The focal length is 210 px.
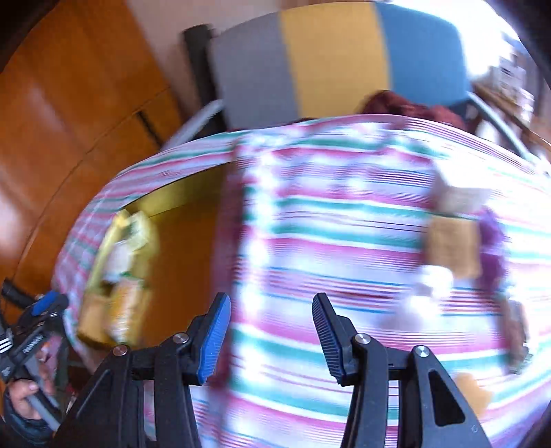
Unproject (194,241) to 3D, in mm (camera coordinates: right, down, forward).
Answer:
(-113, 1, 299)

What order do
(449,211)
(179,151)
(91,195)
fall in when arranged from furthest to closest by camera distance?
(91,195) > (179,151) > (449,211)

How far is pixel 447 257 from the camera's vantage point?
0.518 ft

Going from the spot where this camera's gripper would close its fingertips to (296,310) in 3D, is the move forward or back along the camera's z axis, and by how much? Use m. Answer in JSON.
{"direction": "forward", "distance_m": 0.072}

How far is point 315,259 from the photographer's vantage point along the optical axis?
0.227 m

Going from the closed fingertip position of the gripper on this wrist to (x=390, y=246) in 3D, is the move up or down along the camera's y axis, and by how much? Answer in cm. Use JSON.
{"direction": "up", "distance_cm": 3.0}

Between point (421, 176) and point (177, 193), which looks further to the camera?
point (177, 193)

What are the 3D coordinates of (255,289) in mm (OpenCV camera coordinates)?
(-17, 54, 226)

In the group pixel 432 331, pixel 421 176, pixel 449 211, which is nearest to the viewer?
pixel 432 331

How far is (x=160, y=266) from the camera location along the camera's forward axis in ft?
0.964

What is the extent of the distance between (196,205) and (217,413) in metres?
0.309

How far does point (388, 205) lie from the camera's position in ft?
0.794

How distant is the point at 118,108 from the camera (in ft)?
2.442

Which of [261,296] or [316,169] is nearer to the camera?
[261,296]

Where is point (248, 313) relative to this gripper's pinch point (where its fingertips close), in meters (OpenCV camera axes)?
(-0.024, 0.038, 0.079)

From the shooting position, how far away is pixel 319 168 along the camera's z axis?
1.013ft

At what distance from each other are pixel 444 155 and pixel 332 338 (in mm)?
370

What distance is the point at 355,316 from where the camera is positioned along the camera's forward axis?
0.183 m

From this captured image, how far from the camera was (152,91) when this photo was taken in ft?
2.978

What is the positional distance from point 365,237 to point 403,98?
51.1 centimetres

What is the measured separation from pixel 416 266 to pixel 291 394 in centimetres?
18.2

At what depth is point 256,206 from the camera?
0.279 meters

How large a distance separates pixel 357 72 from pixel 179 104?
1.152m

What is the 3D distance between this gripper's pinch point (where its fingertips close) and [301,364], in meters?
0.092

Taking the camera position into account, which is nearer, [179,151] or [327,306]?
[327,306]

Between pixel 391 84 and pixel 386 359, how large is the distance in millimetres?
888

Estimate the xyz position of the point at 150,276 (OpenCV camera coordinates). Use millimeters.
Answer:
(-189, 56, 290)
